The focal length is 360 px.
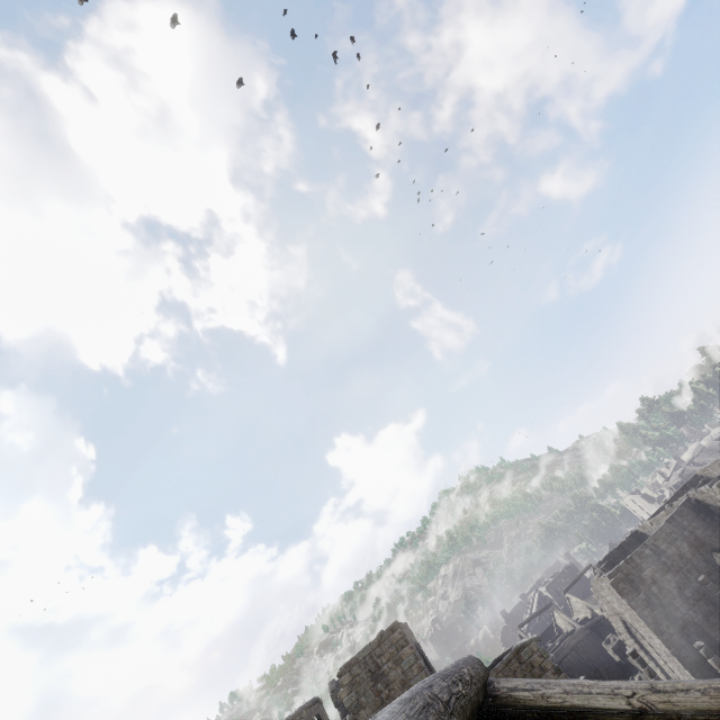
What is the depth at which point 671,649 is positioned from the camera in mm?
23281

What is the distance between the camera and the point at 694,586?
25281 millimetres

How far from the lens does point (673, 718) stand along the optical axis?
12.4 ft

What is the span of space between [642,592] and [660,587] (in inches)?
52.1

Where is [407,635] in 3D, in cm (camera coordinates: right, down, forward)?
(288, 1659, 2172)

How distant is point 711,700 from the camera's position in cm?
376

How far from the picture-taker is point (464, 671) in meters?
3.75

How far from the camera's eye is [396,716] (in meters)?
2.06

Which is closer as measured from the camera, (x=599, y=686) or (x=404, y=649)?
(x=599, y=686)

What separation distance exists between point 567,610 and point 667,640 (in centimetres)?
3616

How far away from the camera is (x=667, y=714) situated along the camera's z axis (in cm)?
379

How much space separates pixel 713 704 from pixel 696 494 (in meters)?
33.8

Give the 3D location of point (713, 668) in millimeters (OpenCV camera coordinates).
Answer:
(22344, 19502, 22734)

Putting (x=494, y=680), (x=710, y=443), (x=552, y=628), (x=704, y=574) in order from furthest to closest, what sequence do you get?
1. (x=710, y=443)
2. (x=552, y=628)
3. (x=704, y=574)
4. (x=494, y=680)

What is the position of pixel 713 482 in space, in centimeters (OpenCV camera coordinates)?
(2626, 906, 2672)

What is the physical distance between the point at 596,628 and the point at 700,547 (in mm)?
20971

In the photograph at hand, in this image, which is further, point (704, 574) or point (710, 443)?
point (710, 443)

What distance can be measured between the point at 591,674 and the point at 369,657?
927 inches

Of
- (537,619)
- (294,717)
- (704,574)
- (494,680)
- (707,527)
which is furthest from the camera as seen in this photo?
(537,619)

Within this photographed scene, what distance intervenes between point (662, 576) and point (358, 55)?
73.3 metres

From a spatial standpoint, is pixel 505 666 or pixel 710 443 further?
pixel 710 443

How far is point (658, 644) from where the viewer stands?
23922 mm

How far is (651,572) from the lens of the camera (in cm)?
2605
